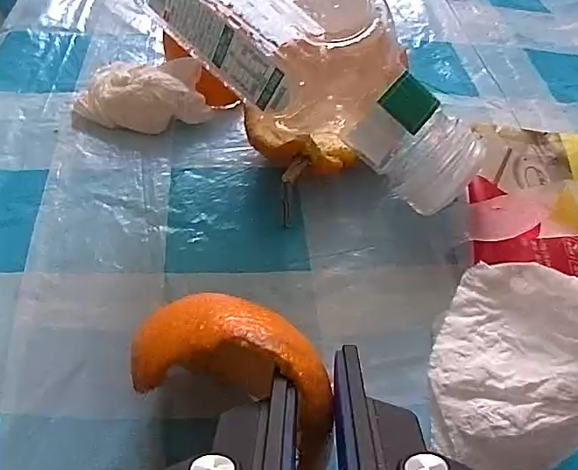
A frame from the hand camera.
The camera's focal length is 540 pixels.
**Farther one, the spot at pixel <38, 435> or the spot at pixel <327, 57>?**
The spot at pixel <327, 57>.

**The spot at pixel <550, 34> from the spot at pixel <160, 124>, distance?**
Roughly 28.6 cm.

**How much distance separates the camera from the spot at pixel <288, 230>?**
Roughly 21.5 cm.

